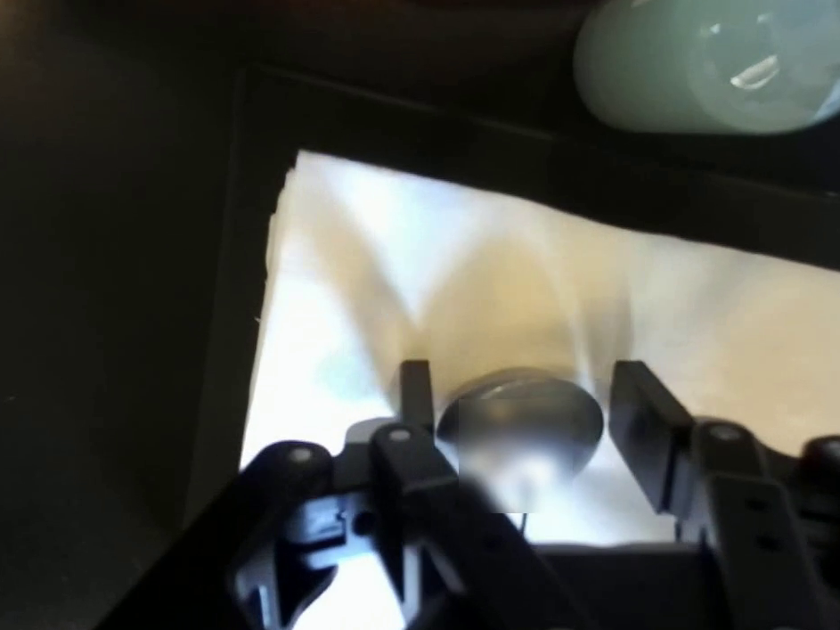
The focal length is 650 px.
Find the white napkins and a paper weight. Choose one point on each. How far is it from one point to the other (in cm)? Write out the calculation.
White napkins: pixel (769, 347), depth ≈ 16.9 cm
Paper weight: pixel (527, 423), depth ≈ 15.4 cm
Offset in the image plane ≈ 6.7 cm
Depth offset = 16.9 − 15.4 = 1.5 cm
Straight-line distance = √(offset in the image plane² + depth offset²) = √(6.7² + 1.5²) = 6.9 cm
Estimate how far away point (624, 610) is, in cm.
8.4
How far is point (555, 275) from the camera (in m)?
0.162
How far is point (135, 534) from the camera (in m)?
0.287
